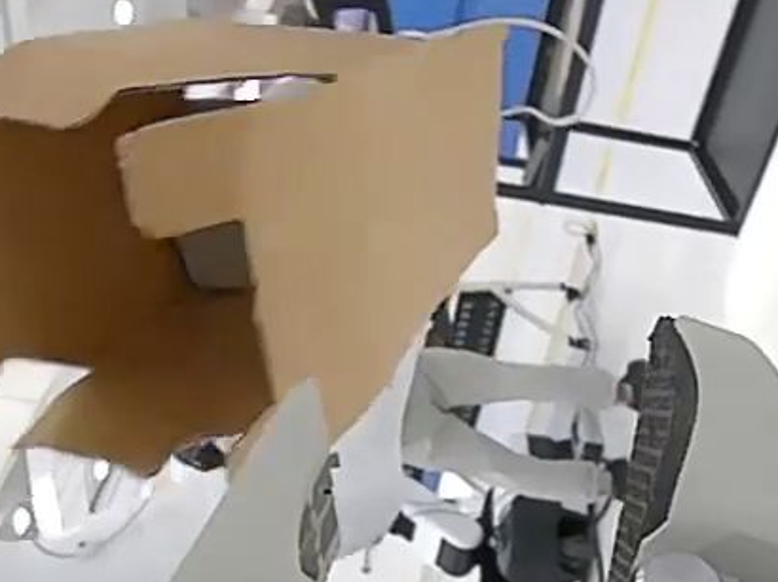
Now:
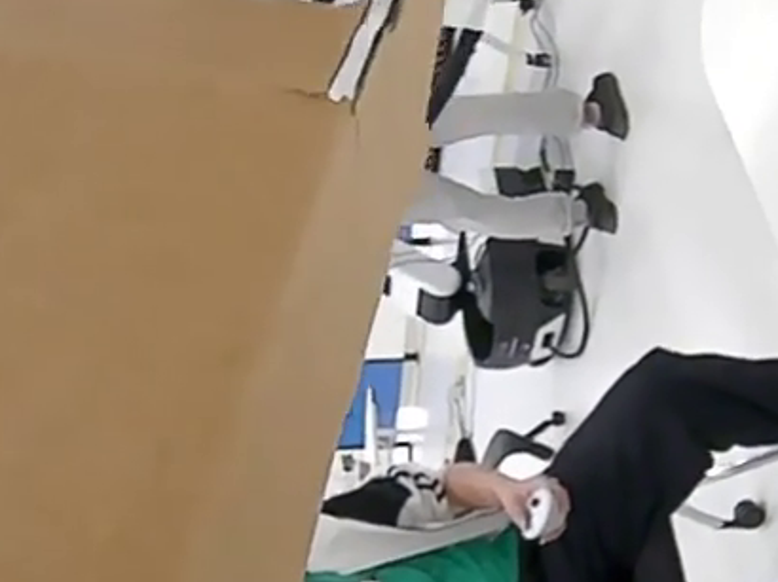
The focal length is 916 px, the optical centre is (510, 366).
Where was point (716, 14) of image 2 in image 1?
[731, 279]
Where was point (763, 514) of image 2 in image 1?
out of view
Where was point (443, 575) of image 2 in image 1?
out of view
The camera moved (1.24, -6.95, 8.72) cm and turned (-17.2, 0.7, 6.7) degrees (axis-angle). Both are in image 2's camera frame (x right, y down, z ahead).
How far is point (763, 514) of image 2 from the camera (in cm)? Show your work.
Same point in image 1: out of view, so can't triangulate
Depth ≈ 181.9 cm
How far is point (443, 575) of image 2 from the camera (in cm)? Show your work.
Same point in image 1: out of view, so can't triangulate
Depth ≈ 125.0 cm
